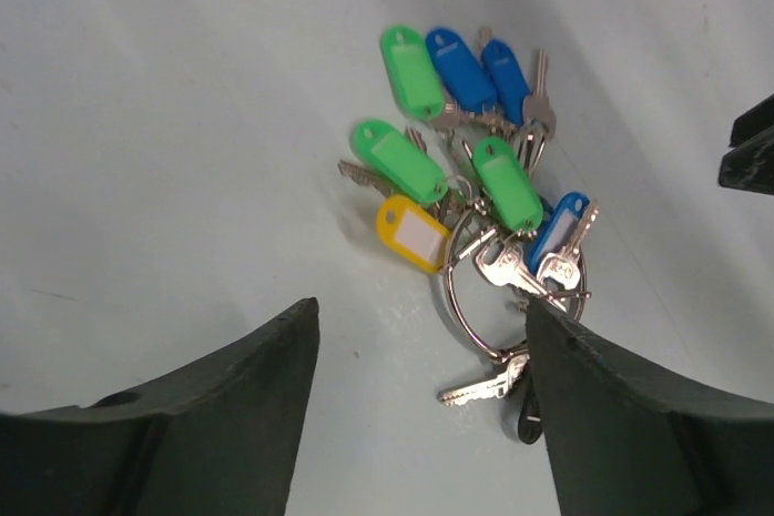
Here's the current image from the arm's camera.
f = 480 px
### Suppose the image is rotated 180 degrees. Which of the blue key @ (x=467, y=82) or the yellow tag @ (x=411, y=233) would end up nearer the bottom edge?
The blue key.

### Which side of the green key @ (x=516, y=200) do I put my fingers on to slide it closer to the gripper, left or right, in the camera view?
Right.

